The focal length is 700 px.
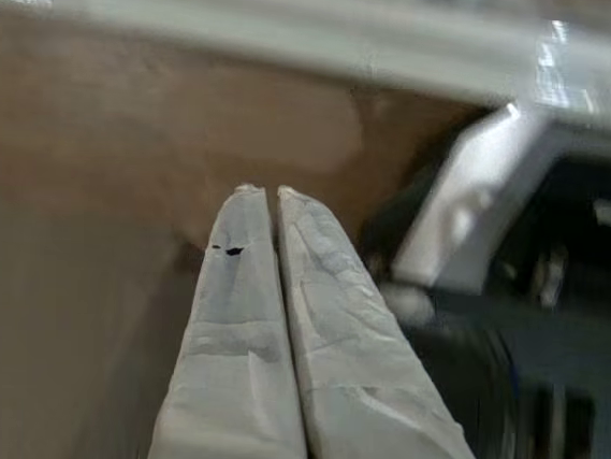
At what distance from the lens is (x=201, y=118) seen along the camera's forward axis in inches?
37.86

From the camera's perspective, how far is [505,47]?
399 mm

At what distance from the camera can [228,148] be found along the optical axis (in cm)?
94.8

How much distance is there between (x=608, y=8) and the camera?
20.51 inches

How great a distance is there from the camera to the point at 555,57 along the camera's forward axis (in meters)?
0.40

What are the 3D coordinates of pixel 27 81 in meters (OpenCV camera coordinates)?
(-0.405, -0.216, 0.978)

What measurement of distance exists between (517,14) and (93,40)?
63.7 cm

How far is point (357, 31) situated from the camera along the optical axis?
38.8cm

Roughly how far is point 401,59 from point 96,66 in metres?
0.71

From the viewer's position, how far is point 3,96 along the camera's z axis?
38.73 inches

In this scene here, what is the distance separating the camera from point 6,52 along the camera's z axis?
97.2cm

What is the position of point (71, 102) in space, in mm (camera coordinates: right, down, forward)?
(-335, -181, 968)

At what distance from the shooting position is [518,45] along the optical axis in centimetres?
40.3

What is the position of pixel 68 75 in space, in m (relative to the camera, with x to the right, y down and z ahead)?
(-0.342, -0.221, 0.976)
